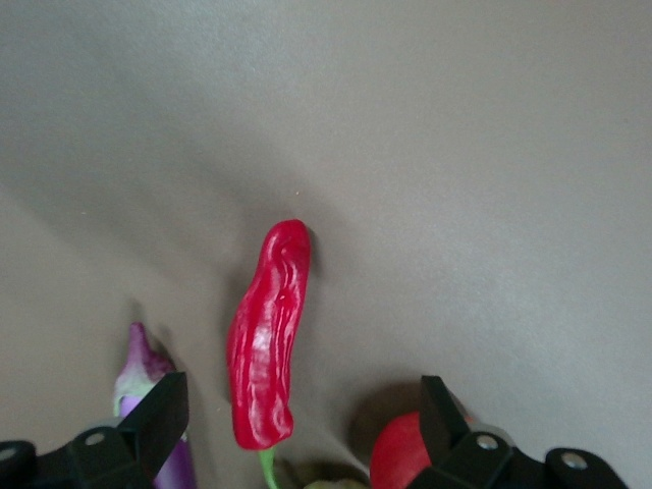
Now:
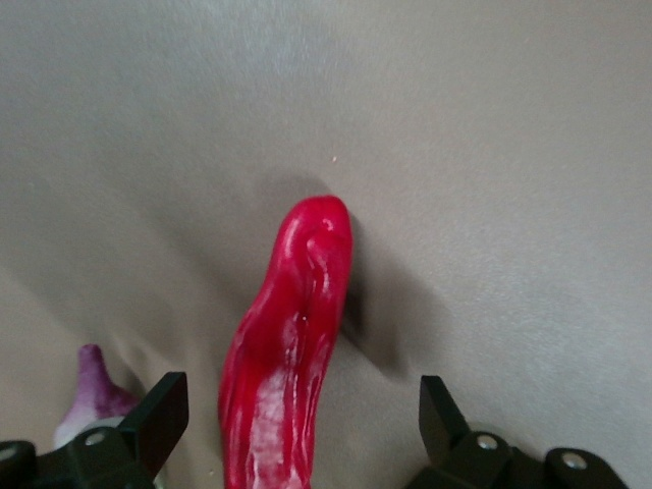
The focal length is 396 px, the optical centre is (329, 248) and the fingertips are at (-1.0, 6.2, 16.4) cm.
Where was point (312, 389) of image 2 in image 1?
[288, 342]
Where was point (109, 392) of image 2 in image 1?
[150, 353]
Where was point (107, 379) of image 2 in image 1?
[148, 346]
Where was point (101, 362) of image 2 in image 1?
[144, 334]
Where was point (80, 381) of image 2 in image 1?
[131, 346]
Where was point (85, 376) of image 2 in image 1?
[134, 343]
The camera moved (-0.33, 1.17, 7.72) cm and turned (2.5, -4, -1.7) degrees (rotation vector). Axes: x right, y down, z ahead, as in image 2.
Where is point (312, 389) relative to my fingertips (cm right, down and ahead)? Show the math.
Same point in image 1: (288, 342)
Lens distortion: small
Without the rotation = (288, 342) rotated by (-2.5, 4, 1.7) degrees = (312, 359)
Shift in y = 359 - 389 = -30 px
Pixels from centre = 359 - 248 = 111 px
Depth = (focal length * move down - pixels from centre * move ahead) / shift = (396 * 1.17 - 111 * 7.72) / (-30) = (463.32 - 856.92) / (-30) = -393.6 / (-30) = 13.1 cm
Right of the camera = (x - centre x) * depth / focal length = (312 - 329) * 13.1 / 396 = -0.6 cm
Down from the camera = (y - centre y) * depth / focal length = (389 - 248) * 13.1 / 396 = 4.7 cm
From the fingertips = (right, down, depth) - fingertips = (-0.6, 4.7, 13.1) - (-1.0, 6.2, 16.4) = (0.4, -1.5, -3.3) cm
Between the fingers? no
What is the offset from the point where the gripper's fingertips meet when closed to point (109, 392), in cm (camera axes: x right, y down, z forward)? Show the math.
Same point in image 1: (150, 353)
Lens distortion: small
Without the rotation = (150, 353) rotated by (-2.5, 4, 1.7) degrees = (177, 364)
Shift in x = 177 - 109 = 68 px
Pixels from centre = 177 - 329 = -152 px
Depth = (focal length * move right - pixels from centre * move ahead) / shift = (396 * (-0.33) - (-152) * 7.72) / 68 = (-130.68 - (-1173.44)) / 68 = 1042.76 / 68 = 15.3 cm
Right of the camera = (x - centre x) * depth / focal length = (109 - 329) * 15.3 / 396 = -8.5 cm
Down from the camera = (y - centre y) * depth / focal length = (392 - 248) * 15.3 / 396 = 5.6 cm
From the fingertips = (right, down, depth) - fingertips = (-8.5, 5.6, 15.3) - (-1.0, 6.2, 16.4) = (-7.5, -0.6, -1.1) cm
Between the fingers? no
